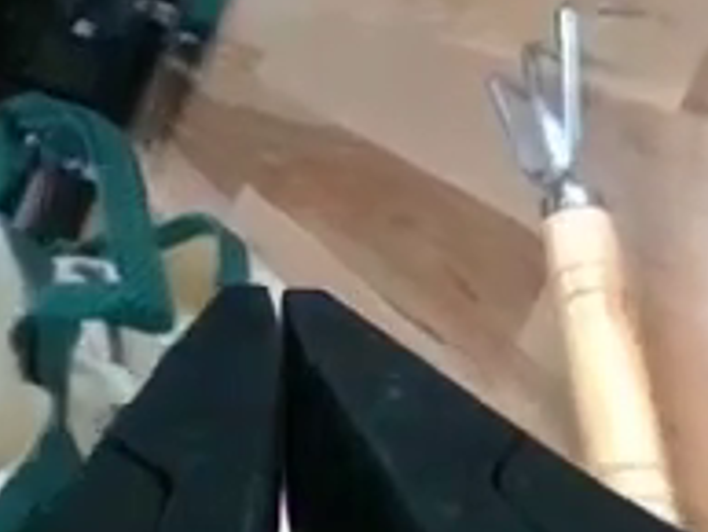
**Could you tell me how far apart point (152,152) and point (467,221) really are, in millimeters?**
340 mm.

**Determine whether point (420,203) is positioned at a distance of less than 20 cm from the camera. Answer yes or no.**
No.

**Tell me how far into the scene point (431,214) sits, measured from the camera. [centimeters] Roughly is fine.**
40 cm.

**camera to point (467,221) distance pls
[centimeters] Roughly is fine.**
38 cm.

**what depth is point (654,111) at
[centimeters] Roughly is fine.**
32 cm.

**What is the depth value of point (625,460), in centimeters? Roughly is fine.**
27 cm.

